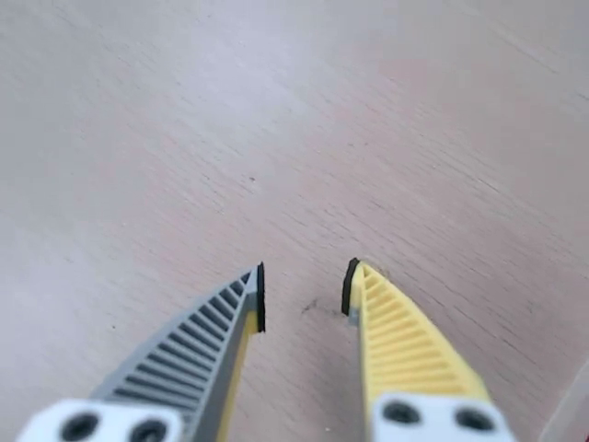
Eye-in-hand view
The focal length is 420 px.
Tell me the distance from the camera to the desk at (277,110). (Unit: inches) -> 7.1 inches
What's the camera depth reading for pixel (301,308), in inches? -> 6.6 inches
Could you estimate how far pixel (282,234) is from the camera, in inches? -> 6.8 inches
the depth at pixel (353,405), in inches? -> 6.4 inches
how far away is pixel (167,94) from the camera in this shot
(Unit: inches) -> 7.0 inches
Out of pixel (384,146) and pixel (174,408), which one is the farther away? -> pixel (384,146)
